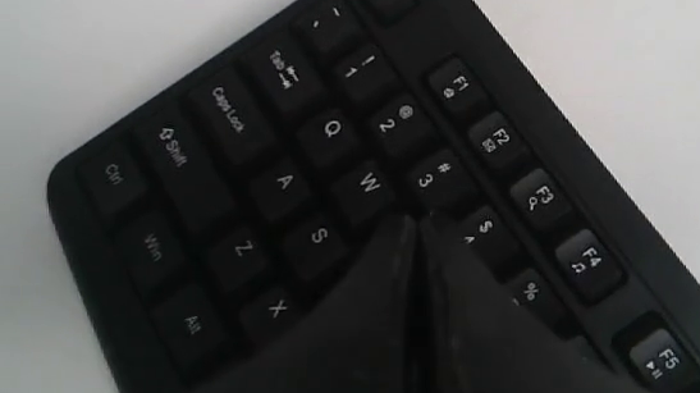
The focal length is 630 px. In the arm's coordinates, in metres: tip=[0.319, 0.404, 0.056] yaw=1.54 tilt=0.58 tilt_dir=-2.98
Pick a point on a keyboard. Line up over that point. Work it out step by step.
Keyboard: at (220, 206)
Spot straight below the gripper: (436, 279)
Gap right in the image ≈ -0.059 m
Gap up in the image ≈ 0.019 m
Image right, in the arm's axes = (cos(yaw), sin(yaw)) = (cos(1.54), sin(1.54)) = (0.031, 1.000)
Image up, in the arm's axes = (-sin(yaw), cos(yaw)) = (-1.000, 0.031)
Move = gap right × image right + gap up × image up = -0.059 × (0.031, 1.000) + 0.019 × (-1.000, 0.031) = (-0.021, -0.058) m
New position = tip + move = (0.319, 0.404) + (-0.021, -0.058) = (0.298, 0.346) m
Distance to move = √((-0.021)² + (-0.058)²) = 0.062 m
Already lined up (within 0.02 m)? 0.062 ≥ 0.02, so no
